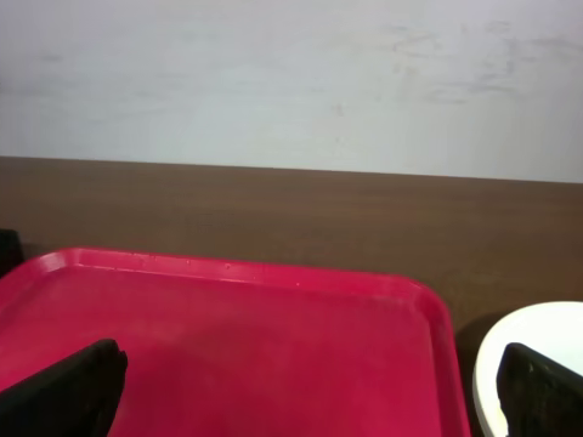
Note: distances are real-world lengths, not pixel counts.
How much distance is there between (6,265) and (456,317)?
42.3cm

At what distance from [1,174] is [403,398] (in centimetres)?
71.9

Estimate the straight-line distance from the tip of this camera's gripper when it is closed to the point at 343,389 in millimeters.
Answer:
203

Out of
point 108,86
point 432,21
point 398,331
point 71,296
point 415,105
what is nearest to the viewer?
point 398,331

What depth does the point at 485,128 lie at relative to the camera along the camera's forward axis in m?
0.556

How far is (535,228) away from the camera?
45.6cm

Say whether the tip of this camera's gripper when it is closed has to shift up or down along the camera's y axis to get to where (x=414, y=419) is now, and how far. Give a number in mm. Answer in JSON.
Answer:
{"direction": "down", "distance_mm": 97}

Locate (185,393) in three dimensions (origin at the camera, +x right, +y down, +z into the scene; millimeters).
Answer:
(-74, 124, 280)

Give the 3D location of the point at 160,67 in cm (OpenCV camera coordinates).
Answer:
(-20.0, -23.3, 61.4)

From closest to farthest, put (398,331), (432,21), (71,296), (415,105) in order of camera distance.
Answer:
(398,331), (71,296), (432,21), (415,105)

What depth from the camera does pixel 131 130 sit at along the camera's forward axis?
676 mm

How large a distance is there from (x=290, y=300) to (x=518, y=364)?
283 mm

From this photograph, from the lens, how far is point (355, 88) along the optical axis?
22.40 inches

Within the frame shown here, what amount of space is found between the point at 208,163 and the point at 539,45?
51.5 centimetres

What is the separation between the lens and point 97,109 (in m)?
0.670

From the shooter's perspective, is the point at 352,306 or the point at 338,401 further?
the point at 352,306

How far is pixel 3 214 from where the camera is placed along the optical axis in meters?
0.544

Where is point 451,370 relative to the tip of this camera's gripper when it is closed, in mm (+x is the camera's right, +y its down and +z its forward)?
(106, 70, 171)

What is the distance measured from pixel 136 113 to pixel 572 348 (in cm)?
65.7

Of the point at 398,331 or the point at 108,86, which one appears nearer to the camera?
the point at 398,331

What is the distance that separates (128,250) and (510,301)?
37.9cm

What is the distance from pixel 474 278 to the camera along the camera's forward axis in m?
0.382

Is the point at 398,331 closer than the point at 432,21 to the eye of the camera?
Yes

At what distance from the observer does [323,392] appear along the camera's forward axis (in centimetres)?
27.4

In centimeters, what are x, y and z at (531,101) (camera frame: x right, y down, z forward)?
(33.2, -16.2, 52.5)

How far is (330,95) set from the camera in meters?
0.581

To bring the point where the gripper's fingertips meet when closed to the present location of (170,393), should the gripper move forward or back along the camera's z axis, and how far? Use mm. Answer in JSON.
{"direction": "forward", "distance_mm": 186}
